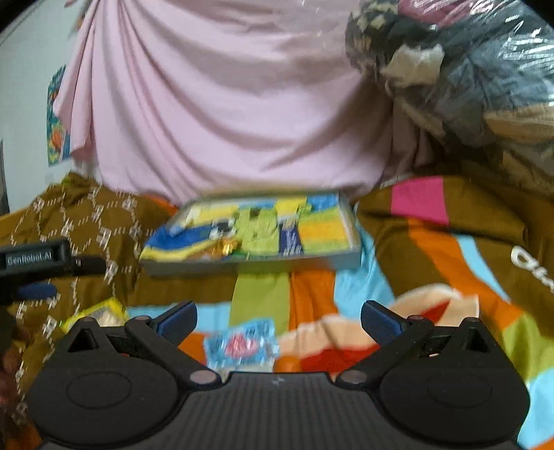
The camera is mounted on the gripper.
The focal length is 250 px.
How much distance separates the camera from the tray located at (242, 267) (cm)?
35.7 centimetres
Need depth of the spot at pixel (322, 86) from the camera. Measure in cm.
51.5 centimetres
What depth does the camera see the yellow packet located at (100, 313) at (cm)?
30.9 centimetres
